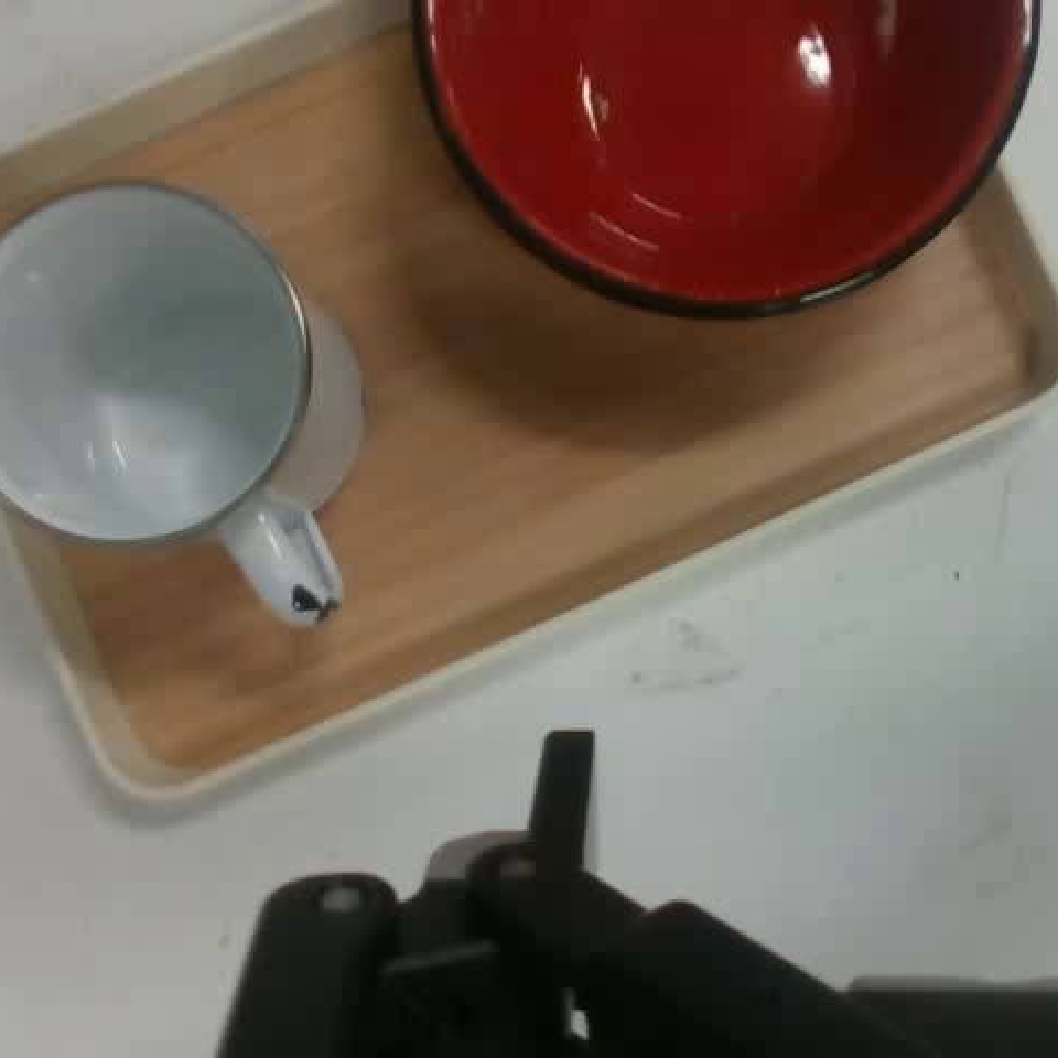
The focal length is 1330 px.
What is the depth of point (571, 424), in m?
0.397
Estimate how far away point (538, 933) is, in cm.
11.8
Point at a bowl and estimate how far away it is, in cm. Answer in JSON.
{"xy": [728, 131], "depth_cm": 39.8}
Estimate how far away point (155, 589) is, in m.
0.395
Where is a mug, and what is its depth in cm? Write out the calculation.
Position in the image: (131, 366)
Endpoints: (115, 541), (239, 225)
Span in the image = √((239 − 115)² + (541 − 225)²) = 339 px
Actual span ≈ 8.0 cm
Depth = focal length × actual span ÷ span in the image = 1330 × 8.0 ÷ 339 = 31.4 cm
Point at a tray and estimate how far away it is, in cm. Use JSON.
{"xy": [616, 483], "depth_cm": 39.7}
